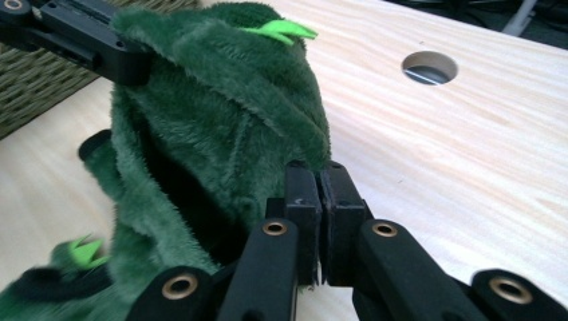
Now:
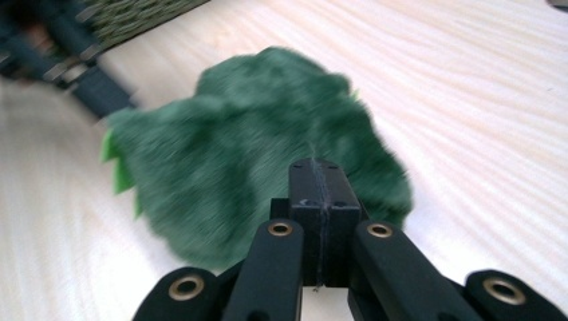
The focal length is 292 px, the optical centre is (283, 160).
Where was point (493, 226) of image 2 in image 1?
out of view
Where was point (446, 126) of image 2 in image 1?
hidden
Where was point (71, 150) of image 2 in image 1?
out of view
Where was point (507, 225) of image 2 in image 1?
out of view
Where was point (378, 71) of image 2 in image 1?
hidden
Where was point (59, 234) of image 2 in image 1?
out of view
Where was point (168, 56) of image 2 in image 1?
[17, 176]
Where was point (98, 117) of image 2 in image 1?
moved
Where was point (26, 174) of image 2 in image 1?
out of view
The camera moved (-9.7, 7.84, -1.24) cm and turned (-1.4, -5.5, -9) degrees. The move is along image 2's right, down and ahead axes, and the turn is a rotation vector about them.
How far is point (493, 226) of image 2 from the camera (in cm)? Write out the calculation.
Same point in image 1: out of view, so can't triangulate
Depth: about 16.7 cm
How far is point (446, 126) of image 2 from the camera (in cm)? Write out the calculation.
Same point in image 1: hidden, so can't triangulate
Depth: about 21.0 cm
